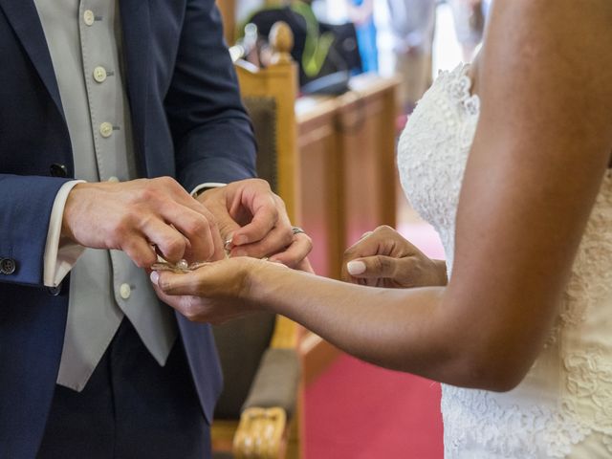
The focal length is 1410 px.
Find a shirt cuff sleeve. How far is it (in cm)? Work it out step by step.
Position in the image: (53, 246)
Endpoints: (55, 286), (67, 182)
Size in pixels = sqrt((67 - 55)**2 + (286 - 182)**2) = 105 px
True size ~ 10.0 cm
Distance = focal length * true size / size in pixels = 1410 * 10.0 / 105 = 134.3 cm
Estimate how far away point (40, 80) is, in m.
1.386
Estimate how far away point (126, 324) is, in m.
1.490
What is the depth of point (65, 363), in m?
1.443
